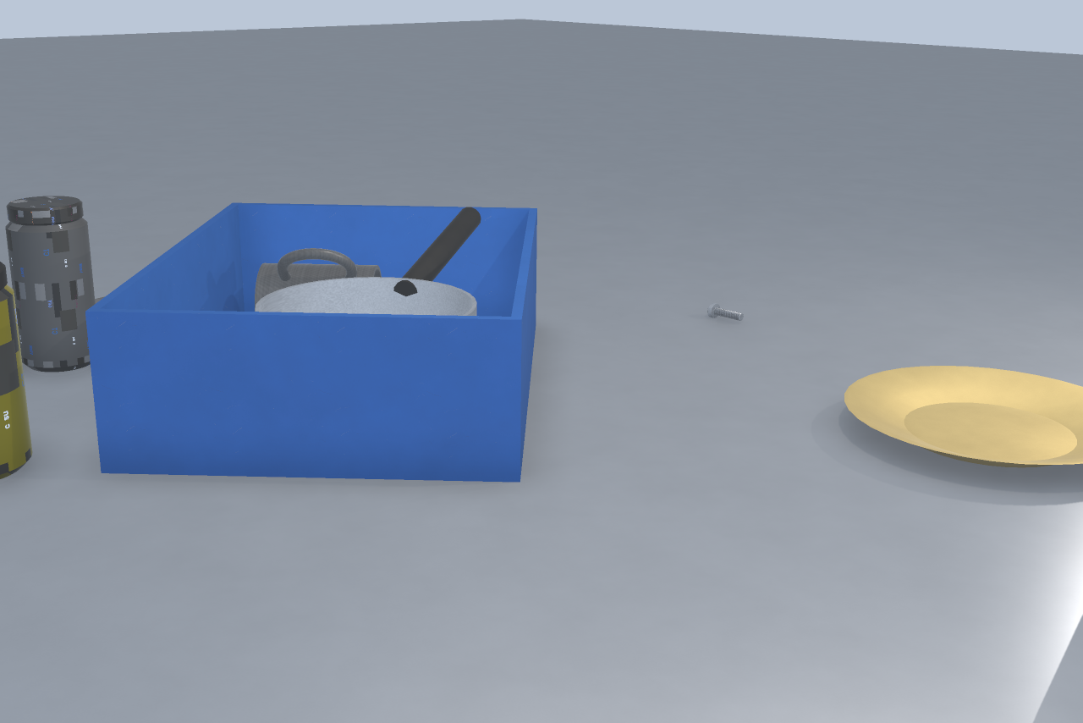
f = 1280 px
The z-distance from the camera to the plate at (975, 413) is 105.1 cm.
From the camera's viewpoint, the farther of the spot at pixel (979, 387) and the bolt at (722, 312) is the bolt at (722, 312).
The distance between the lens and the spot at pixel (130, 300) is 95.2 cm.
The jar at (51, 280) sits 110.5 cm from the camera.
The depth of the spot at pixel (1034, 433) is 101.0 cm.
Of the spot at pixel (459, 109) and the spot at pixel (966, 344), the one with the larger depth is the spot at pixel (459, 109).
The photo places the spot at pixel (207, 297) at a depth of 115.6 cm.
